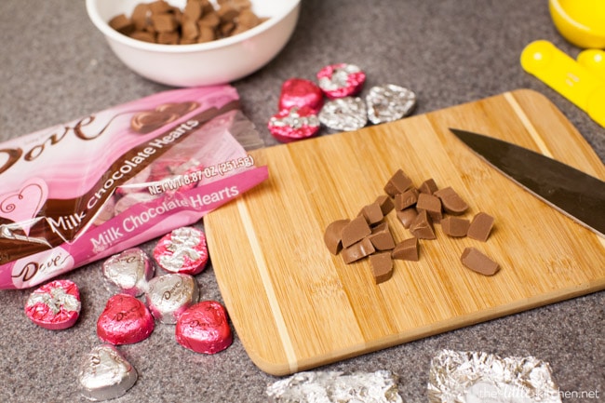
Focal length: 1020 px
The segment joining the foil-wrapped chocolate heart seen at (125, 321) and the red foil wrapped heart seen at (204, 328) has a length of 4.4 cm.
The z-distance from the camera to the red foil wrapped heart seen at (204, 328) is 55.3 cm.
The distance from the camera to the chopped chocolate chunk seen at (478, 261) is 55.9 cm.
